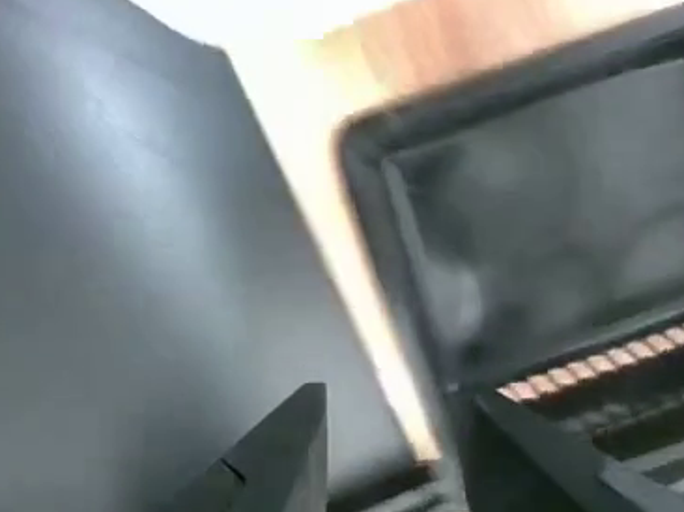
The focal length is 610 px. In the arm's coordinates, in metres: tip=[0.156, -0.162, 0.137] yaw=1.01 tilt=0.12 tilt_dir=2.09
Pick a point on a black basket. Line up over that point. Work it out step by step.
Black basket: at (634, 223)
Going straight down, the gripper lands at: (366, 291)
Gap right in the picture ≈ 0.114 m
Gap up in the picture ≈ 0.020 m
Picture right, in the arm's axes = (cos(yaw), sin(yaw)) = (cos(1.01), sin(1.01)) = (0.532, 0.847)
Picture up, in the arm's axes = (-sin(yaw), cos(yaw)) = (-0.847, 0.532)
Move = gap right × picture right + gap up × picture up = 0.114 × (0.532, 0.847) + 0.020 × (-0.847, 0.532) = (0.044, 0.107) m
New position = tip + move = (0.156, -0.162) + (0.044, 0.107) = (0.200, -0.055) m
Distance to move = √(0.044² + 0.107²) = 0.116 m
Already lined up (within 0.02 m)? 0.116 ≥ 0.02, so no
